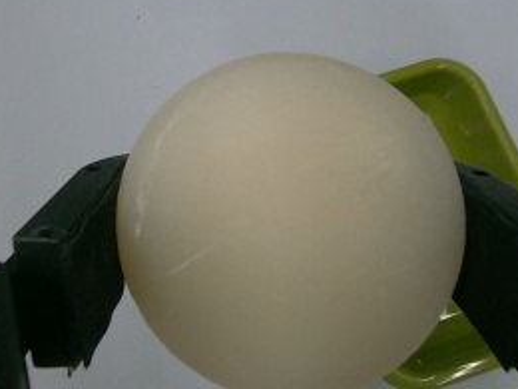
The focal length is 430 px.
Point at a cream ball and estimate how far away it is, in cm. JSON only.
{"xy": [291, 222], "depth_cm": 7.2}
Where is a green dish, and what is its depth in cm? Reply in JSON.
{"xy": [437, 82], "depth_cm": 20.4}
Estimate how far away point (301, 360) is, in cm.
7.4
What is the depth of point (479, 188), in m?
0.082
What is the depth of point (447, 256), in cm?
7.9
